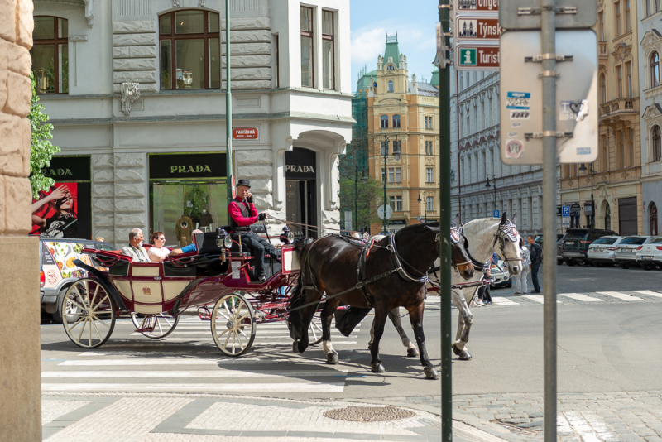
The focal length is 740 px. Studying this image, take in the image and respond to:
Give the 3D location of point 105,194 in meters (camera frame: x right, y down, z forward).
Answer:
(-7.10, -0.82, 23.44)

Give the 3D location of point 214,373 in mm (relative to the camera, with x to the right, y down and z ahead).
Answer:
(-1469, 1929, 9406)

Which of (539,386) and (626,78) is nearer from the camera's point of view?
(539,386)

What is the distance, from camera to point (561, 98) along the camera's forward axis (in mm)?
3891

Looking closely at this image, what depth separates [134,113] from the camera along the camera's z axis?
23188 millimetres

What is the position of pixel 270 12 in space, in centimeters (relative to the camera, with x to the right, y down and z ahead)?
(-189, -648, 2319)

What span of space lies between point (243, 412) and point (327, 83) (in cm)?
1818

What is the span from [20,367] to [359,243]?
18.3ft

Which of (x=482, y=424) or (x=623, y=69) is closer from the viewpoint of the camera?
(x=482, y=424)

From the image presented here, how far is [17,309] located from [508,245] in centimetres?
729

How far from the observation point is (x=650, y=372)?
914 cm

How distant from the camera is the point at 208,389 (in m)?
8.42

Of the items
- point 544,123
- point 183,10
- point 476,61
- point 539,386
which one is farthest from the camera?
point 183,10

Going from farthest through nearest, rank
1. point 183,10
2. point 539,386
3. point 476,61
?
point 183,10 → point 539,386 → point 476,61

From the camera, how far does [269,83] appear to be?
23.0m

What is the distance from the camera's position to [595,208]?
171ft

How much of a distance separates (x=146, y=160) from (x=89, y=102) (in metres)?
2.57

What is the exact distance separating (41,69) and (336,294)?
701 inches

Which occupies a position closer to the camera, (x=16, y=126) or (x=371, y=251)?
(x=16, y=126)

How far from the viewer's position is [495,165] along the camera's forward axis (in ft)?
242

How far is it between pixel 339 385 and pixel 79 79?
17989 mm

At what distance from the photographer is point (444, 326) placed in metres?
4.47

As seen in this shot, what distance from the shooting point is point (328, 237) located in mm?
10664
